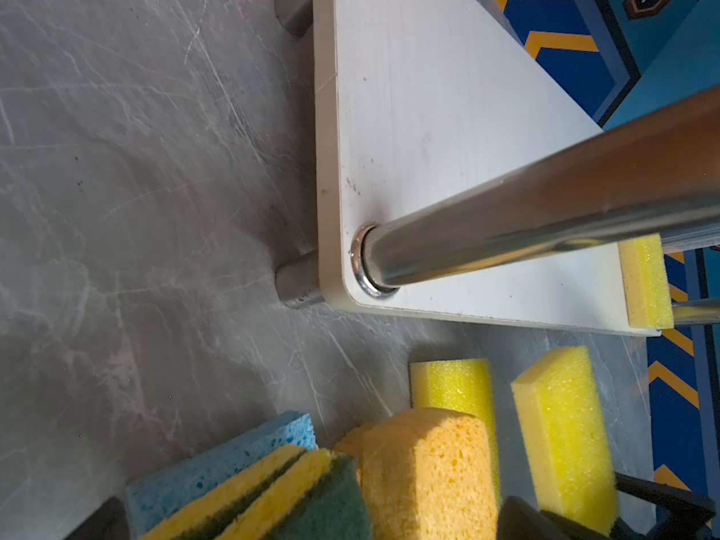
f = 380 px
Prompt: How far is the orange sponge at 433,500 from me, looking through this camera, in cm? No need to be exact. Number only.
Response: 17

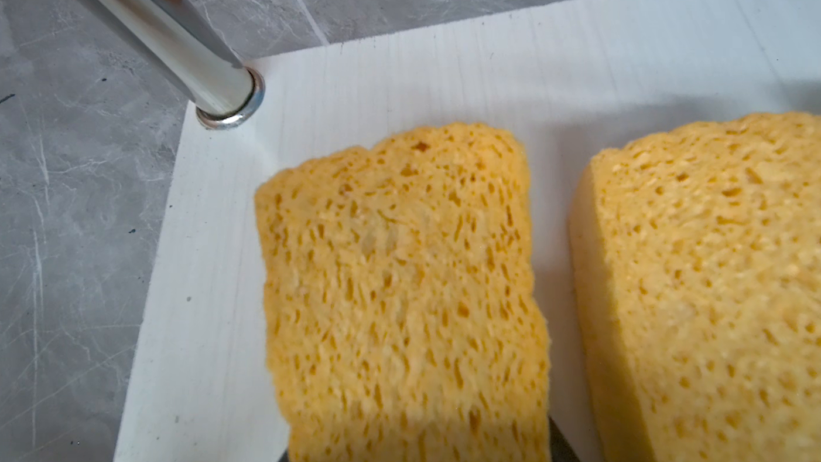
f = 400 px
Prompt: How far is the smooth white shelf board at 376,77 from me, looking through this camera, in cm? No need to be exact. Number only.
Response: 17

